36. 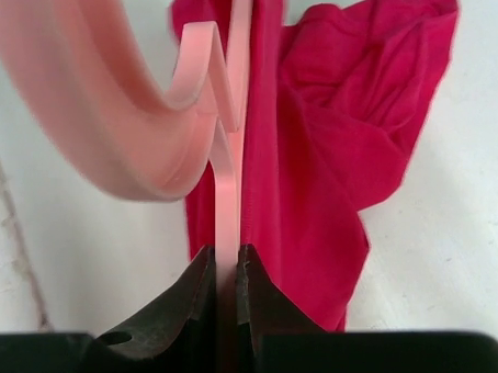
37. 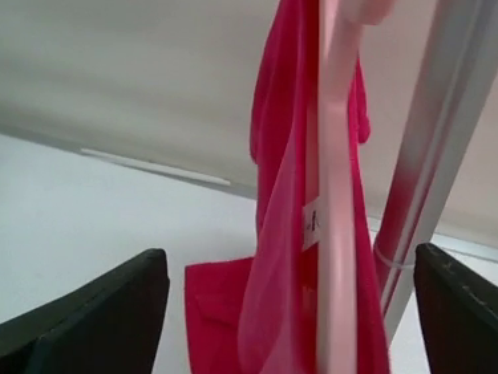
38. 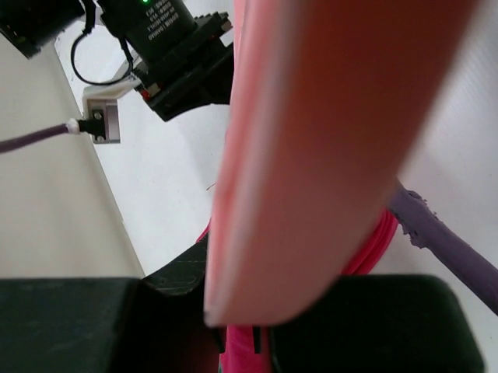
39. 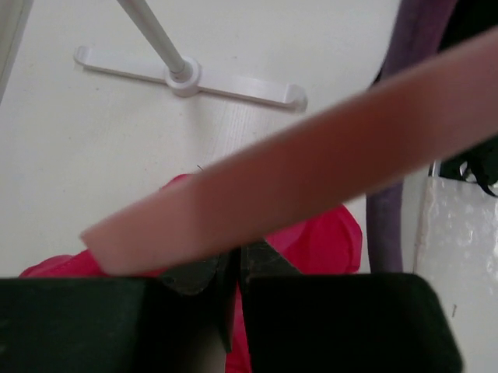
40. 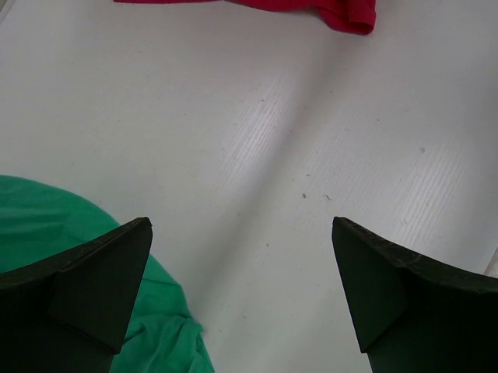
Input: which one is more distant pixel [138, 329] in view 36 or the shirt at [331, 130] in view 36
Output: When pixel [138, 329] in view 36 and the shirt at [331, 130] in view 36 are compared by camera distance, the farther is the shirt at [331, 130] in view 36.
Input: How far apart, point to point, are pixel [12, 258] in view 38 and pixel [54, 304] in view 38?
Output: The 3D distance between pixel [12, 258] in view 38 and pixel [54, 304] in view 38 comes to 674 millimeters.
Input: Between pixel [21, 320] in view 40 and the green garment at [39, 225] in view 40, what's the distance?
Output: Pixel [21, 320] in view 40 and the green garment at [39, 225] in view 40 sit about 325 millimeters from each other.
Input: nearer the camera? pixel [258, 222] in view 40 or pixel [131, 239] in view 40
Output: Of the two, pixel [258, 222] in view 40 and pixel [131, 239] in view 40, the one nearest the camera is pixel [131, 239] in view 40.
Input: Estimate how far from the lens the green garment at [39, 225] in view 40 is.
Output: The camera sees the green garment at [39, 225] in view 40 at a depth of 333 millimeters.
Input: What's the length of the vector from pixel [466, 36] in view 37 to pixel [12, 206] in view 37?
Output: Pixel [12, 206] in view 37 lies at a distance from pixel [466, 36] in view 37 of about 775 millimeters.
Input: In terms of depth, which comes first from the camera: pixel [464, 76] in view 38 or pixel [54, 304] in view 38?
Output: Checking pixel [464, 76] in view 38 against pixel [54, 304] in view 38, the one with less depth is pixel [54, 304] in view 38.
